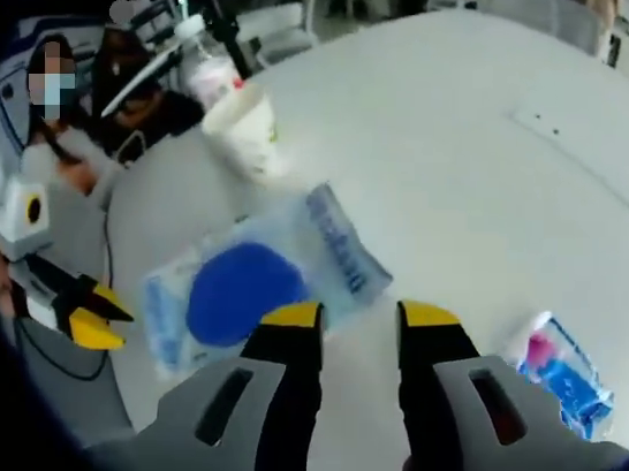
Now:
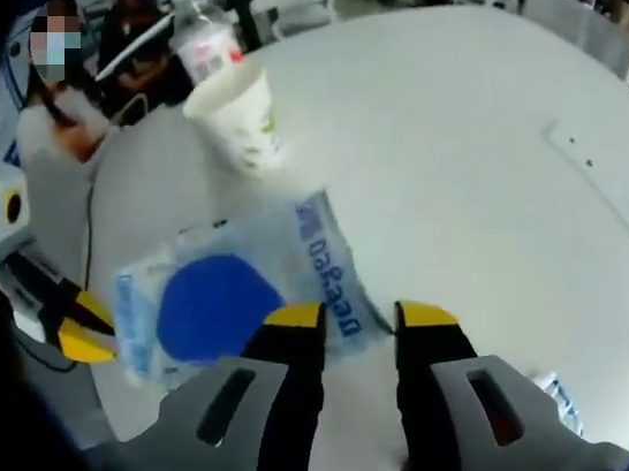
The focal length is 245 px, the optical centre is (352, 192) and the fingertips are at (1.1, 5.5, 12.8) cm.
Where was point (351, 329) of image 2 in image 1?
[358, 284]
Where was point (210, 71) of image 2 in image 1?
[218, 98]
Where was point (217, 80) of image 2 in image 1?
[225, 103]
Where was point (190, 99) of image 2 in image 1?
[206, 120]
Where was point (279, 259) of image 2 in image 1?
[294, 241]
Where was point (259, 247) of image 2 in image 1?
[276, 234]
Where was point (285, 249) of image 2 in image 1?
[298, 232]
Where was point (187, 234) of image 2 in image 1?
[211, 234]
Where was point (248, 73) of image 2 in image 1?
[251, 95]
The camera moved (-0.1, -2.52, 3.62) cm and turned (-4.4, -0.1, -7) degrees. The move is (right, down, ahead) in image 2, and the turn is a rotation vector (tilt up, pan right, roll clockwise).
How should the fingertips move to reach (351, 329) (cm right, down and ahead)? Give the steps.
Match in image 1: (358, 284)
Lens distortion: too large to triangulate
Estimated depth ≈ 11.1 cm
Right of the camera ≈ 0.0 cm
Down from the camera ≈ 7.0 cm
Offset = (right, down, depth) − fingertips = (0.0, 7.0, 11.1) − (1.1, 5.5, 12.8) = (-1.1, 1.5, -1.7) cm
Between the fingers? maybe
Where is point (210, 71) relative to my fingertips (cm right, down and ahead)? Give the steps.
Match in image 1: (218, 98)
Lens distortion: too large to triangulate
Estimated depth ≈ 16.8 cm
Right of the camera ≈ -12.4 cm
Down from the camera ≈ -10.6 cm
Offset = (right, down, depth) − fingertips = (-12.4, -10.6, 16.8) − (1.1, 5.5, 12.8) = (-13.5, -16.1, 4.0) cm
Between the fingers? no
